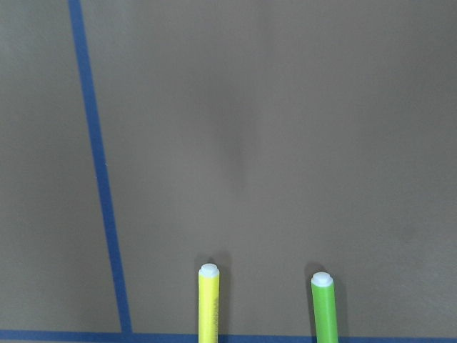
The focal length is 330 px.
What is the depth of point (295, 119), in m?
0.255
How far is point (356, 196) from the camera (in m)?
0.258
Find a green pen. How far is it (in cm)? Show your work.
Pixel: (323, 289)
Edge pixels: (314, 308), (335, 306)
Apparent size = sqrt((335 - 314)**2 + (308 - 306)**2) = 21 px
Actual size ~ 1.6 cm
Depth = focal length * actual size / apparent size = 330 * 1.6 / 21 = 25.1 cm
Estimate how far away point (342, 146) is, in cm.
25.3
